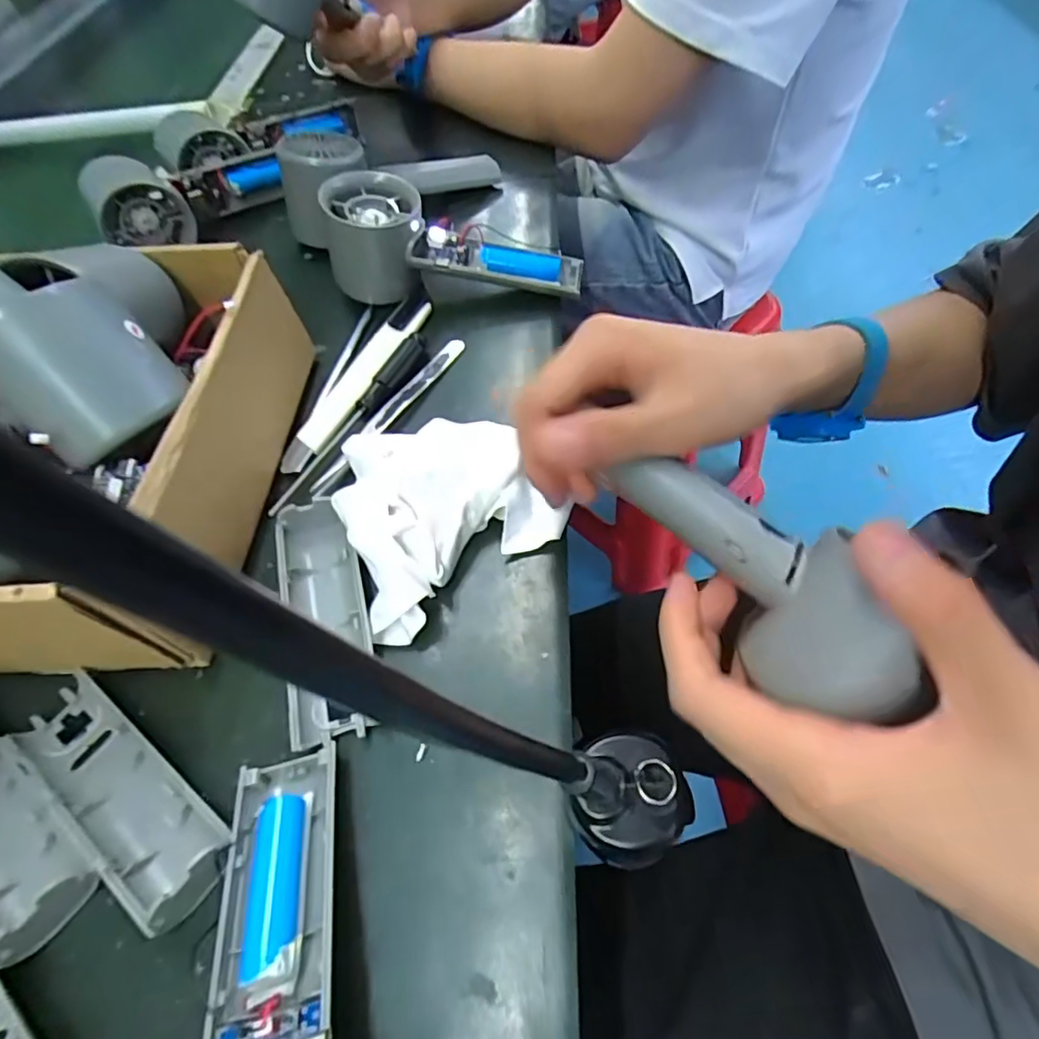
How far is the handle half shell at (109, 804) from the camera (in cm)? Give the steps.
Edge pixels: (34, 716), (204, 899)
True size across the line of sight ≈ 9.1 cm
Size in the image = √((204 − 34)² + (899 − 716)²) = 250 px
Focal length ≈ 580 px
Depth = focal length × true size / size in the image = 580 × 9.1 / 250 = 21.1 cm
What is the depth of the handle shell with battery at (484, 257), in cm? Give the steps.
Edge pixels: (411, 243), (582, 275)
True size across the line of sight ≈ 10.9 cm
Size in the image = √((582 − 411)² + (275 − 243)²) = 174 px
Depth = focal length × true size / size in the image = 580 × 10.9 / 174 = 36.3 cm
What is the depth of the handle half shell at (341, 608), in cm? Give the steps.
Edge pixels: (316, 501), (334, 739)
True size across the line of sight ≈ 10.1 cm
Size in the image = √((334 − 316)² + (739 − 501)²) = 239 px
Depth = focal length × true size / size in the image = 580 × 10.1 / 239 = 24.5 cm
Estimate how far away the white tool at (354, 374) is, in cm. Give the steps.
Edge pixels: (427, 295), (282, 473)
True size across the line of sight ≈ 12.9 cm
Size in the image = √((427 − 282)² + (473 − 295)²) = 230 px
Depth = focal length × true size / size in the image = 580 × 12.9 / 230 = 32.5 cm
